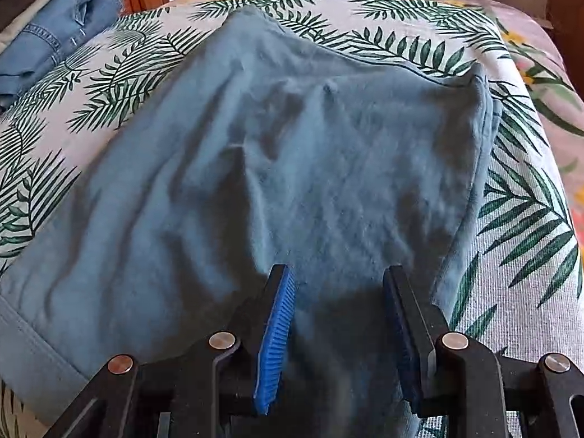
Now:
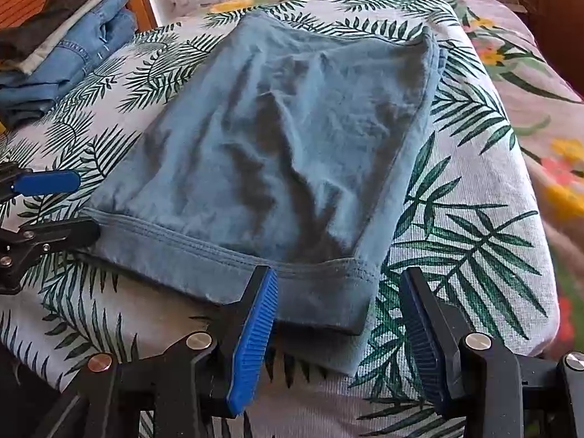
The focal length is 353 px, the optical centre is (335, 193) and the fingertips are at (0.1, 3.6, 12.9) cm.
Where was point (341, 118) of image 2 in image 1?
[343, 213]
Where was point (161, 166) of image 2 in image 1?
[83, 250]
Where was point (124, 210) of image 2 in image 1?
[31, 317]
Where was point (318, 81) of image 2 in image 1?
[316, 134]
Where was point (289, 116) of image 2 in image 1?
[261, 201]
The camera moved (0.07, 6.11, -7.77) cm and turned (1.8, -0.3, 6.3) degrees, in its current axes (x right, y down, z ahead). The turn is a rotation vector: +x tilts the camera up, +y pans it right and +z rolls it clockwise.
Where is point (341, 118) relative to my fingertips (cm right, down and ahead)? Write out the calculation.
Same point in image 1: (343, 213)
Lens distortion: small
Corrected for the turn = (343, 213) rotated by (-1.8, 0.3, -6.3) degrees = (348, 223)
Disparity in y = 223 - 118 = 105 px
Pixels from centre = 223 - 193 = 30 px
Depth = (focal length * move down - pixels from centre * move ahead) / disparity = (353 * 6.11 - 30 * (-7.77)) / 105 = (2156.83 - (-233.1)) / 105 = 2389.93 / 105 = 22.8 cm
Right of the camera ≈ 0.5 cm
Down from the camera ≈ -5.0 cm
Offset = (right, down, depth) - fingertips = (0.5, -5.0, 22.8) - (0.1, 3.6, 12.9) = (0.4, -8.6, 9.9) cm
Is that point where the fingertips would close? no
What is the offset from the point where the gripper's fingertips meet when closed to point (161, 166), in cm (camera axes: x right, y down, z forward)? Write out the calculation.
Same point in image 1: (83, 250)
Lens distortion: too large to triangulate
Depth by eye ≈ 20.6 cm
Right of the camera ≈ -11.1 cm
Down from the camera ≈ -1.8 cm
Offset = (right, down, depth) - fingertips = (-11.1, -1.8, 20.6) - (0.1, 3.6, 12.9) = (-11.2, -5.4, 7.7) cm
Is that point where the fingertips would close? no
